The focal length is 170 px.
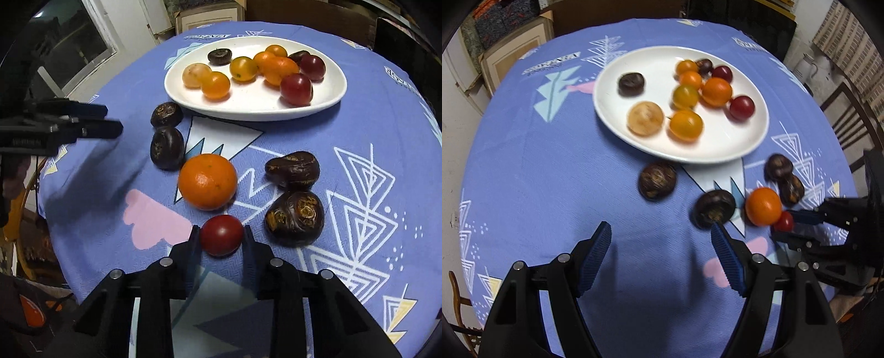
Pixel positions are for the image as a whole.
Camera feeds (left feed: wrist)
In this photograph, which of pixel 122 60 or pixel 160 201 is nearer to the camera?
pixel 160 201

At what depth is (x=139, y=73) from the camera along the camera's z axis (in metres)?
0.32

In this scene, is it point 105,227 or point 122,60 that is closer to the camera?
point 105,227

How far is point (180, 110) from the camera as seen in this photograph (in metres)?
0.19

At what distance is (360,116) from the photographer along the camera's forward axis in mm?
152

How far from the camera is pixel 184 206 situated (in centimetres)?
14.7

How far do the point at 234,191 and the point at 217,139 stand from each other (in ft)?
0.24

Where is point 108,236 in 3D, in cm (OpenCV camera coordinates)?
(-12.2, 5.2, 14.7)

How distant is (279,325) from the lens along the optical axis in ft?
0.14

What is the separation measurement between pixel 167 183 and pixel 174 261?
95 mm

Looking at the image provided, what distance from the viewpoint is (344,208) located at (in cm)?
11.8

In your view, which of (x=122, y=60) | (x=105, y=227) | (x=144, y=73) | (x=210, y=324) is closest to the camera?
(x=210, y=324)

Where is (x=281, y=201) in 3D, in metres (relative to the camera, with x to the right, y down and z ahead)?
(0.041, 0.010, 0.115)

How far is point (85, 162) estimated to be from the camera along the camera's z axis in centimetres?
21.1

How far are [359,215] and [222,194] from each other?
12.1 cm

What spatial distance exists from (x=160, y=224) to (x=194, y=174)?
2.43 inches

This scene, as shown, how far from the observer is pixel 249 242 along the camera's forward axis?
100 mm
